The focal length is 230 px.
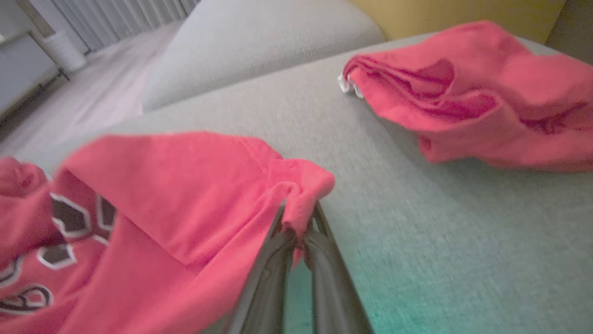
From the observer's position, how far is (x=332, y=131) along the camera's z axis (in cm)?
19.0

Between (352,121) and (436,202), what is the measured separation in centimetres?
9.4

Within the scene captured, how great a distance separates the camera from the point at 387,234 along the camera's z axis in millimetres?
129

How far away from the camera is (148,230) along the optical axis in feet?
0.426

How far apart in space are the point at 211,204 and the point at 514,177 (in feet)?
0.610

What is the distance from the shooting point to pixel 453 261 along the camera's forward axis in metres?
0.115

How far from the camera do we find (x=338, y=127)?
0.192m

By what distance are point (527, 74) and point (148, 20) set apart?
13.220 feet

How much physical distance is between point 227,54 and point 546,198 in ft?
1.714

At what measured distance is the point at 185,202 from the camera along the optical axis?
14.0 centimetres

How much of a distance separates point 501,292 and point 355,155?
0.366ft

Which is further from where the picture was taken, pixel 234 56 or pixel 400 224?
pixel 234 56

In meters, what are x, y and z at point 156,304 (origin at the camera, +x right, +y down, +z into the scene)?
(-0.073, 0.062, 0.117)

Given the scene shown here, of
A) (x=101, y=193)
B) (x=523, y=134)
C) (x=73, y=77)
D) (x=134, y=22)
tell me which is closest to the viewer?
(x=523, y=134)

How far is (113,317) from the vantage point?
114 millimetres

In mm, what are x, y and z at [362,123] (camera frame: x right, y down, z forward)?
(55, -51, 189)

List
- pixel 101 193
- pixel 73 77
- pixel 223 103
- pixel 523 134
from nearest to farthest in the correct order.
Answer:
pixel 523 134
pixel 101 193
pixel 223 103
pixel 73 77

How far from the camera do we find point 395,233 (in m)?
0.128

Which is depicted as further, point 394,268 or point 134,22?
point 134,22

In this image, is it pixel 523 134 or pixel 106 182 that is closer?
pixel 523 134

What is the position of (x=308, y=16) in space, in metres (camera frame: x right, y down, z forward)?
(0.025, -0.368, 0.490)

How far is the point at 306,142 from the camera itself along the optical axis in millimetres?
188

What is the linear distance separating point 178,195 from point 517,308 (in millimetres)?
187
